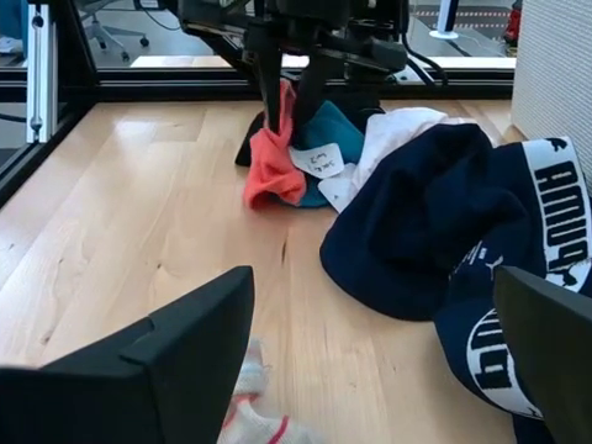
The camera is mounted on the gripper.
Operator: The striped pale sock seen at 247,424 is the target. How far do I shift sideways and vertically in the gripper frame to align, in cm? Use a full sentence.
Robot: To center the striped pale sock seen at 247,424 on the tool axis, the gripper moves 5.6 centimetres left and 11.0 centimetres down.
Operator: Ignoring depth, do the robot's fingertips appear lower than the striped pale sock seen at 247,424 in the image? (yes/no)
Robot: No.
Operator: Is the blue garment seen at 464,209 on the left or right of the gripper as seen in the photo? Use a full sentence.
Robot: Compared with the jaws, the blue garment seen at 464,209 is off to the right.
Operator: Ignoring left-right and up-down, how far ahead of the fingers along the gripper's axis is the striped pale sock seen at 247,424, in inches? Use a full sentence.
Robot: Along the gripper's pointing direction, the striped pale sock seen at 247,424 lies ahead of the fingertips by 2.2 inches.
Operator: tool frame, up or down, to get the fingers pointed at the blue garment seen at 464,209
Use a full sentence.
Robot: For pointing at the blue garment seen at 464,209, the required vertical shift in the tool frame is down.
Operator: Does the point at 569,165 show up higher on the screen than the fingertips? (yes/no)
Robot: Yes.
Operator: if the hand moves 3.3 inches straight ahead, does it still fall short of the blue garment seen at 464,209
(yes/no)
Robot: yes
